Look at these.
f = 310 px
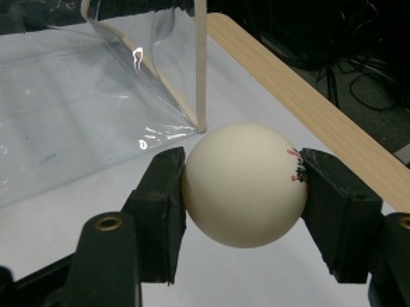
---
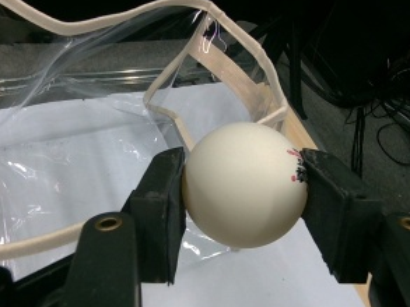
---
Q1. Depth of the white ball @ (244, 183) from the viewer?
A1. roughly 0.084 m

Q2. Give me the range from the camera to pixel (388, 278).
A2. roughly 0.065 m

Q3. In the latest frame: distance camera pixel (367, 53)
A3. roughly 1.348 m

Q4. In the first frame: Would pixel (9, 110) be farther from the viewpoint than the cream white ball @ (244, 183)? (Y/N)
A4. Y

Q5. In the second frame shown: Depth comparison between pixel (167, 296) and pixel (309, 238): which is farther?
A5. pixel (309, 238)

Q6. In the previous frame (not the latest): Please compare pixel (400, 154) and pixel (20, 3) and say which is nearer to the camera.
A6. pixel (20, 3)

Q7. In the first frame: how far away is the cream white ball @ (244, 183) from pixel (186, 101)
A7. roughly 0.308 m

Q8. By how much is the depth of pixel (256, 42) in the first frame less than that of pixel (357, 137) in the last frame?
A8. 0.915 m

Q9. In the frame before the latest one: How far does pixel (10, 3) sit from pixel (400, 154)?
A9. roughly 1.380 m

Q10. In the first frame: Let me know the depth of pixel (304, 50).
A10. roughly 1.567 m

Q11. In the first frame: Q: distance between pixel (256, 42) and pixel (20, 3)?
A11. roughly 0.352 m

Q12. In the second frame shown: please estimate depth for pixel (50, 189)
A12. roughly 0.355 m

